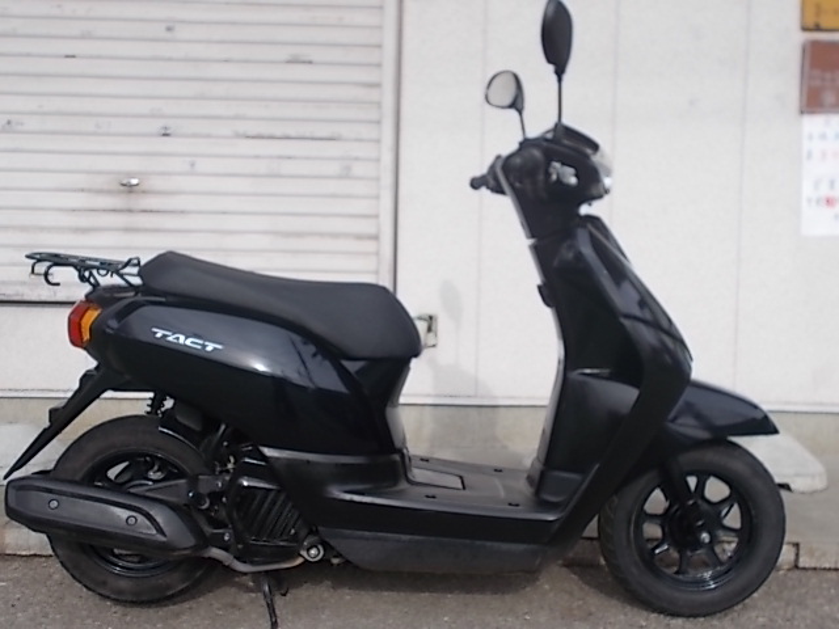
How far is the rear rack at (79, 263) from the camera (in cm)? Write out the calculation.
Opposite edges: (24, 257), (141, 263)
True size ≈ 24.2 cm
Size in the image = √((141 − 24)² + (263 − 257)²) = 117 px
Focal length ≈ 940 px
Depth = focal length × true size ÷ size in the image = 940 × 24.2 ÷ 117 = 194.4 cm
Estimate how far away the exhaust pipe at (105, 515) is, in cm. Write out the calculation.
Opposite edges: (5, 496), (206, 539)
True size ≈ 41.1 cm
Size in the image = √((206 − 5)² + (539 − 496)²) = 206 px
Depth = focal length × true size ÷ size in the image = 940 × 41.1 ÷ 206 = 187.5 cm
